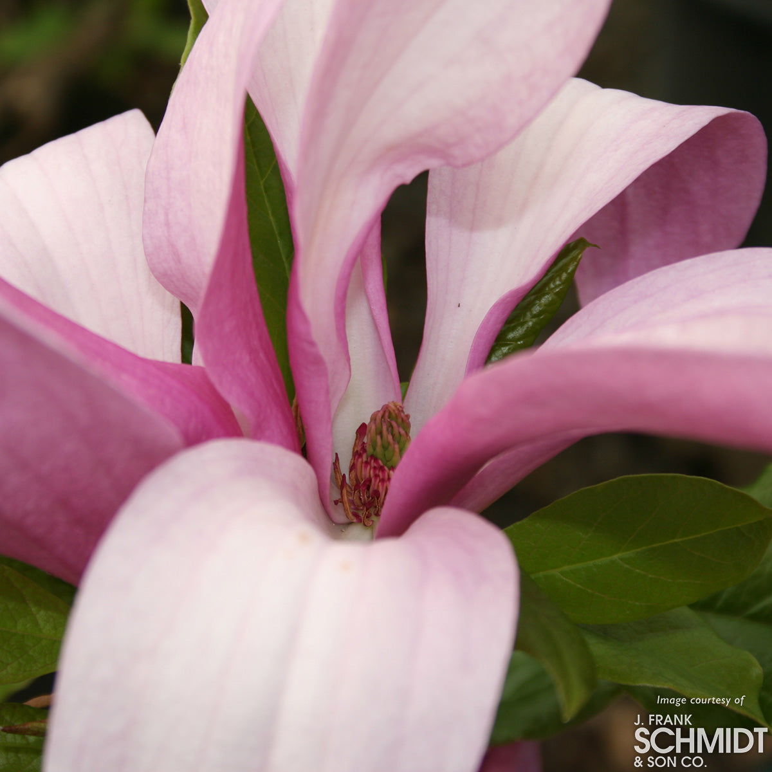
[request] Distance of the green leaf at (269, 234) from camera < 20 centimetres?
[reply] no
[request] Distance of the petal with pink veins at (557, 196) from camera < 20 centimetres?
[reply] no
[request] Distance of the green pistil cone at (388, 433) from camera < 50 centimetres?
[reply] yes
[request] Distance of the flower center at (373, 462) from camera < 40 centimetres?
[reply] yes
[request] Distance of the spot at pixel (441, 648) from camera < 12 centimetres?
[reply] no
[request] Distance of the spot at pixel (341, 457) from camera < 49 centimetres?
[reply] yes
